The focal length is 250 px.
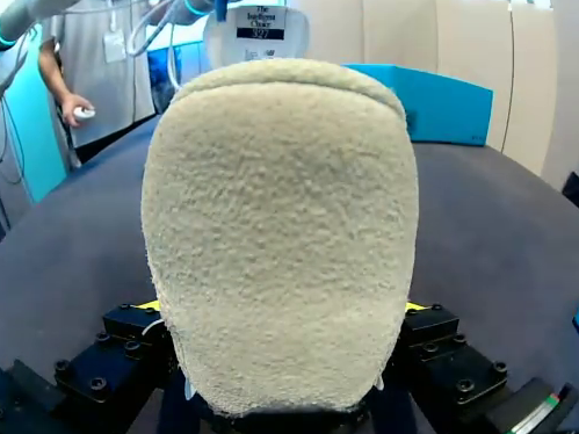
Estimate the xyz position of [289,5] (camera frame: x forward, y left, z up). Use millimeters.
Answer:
(1392, -16, 1663)

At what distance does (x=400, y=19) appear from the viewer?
143.6cm

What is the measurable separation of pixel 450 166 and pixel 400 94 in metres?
0.154

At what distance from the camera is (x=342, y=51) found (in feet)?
5.386

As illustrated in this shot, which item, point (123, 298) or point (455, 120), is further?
point (455, 120)

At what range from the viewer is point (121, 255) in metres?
0.171

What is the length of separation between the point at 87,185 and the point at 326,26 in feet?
6.617

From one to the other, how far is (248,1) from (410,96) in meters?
1.713

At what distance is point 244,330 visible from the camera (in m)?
0.051

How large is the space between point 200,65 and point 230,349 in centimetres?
214.2

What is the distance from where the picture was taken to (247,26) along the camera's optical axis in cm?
12.8

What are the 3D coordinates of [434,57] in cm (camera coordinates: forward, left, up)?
(163.5, -138.7, 147.3)

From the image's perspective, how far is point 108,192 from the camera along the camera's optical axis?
0.890 ft

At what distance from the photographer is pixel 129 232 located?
0.198 m

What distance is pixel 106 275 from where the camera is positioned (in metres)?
0.150

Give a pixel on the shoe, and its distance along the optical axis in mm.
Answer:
(276, 233), 49 mm

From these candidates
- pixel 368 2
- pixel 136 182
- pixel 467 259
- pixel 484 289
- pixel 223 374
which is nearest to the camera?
pixel 223 374

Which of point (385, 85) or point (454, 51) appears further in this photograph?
point (454, 51)
